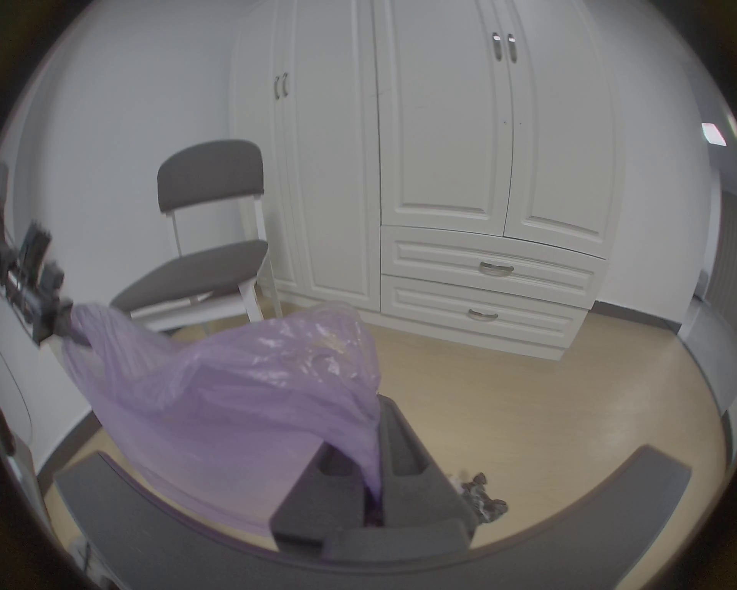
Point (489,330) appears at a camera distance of 0.676 m.
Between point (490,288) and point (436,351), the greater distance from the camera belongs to point (436,351).
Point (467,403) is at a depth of 0.527 m.
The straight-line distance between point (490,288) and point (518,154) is 0.423 m.
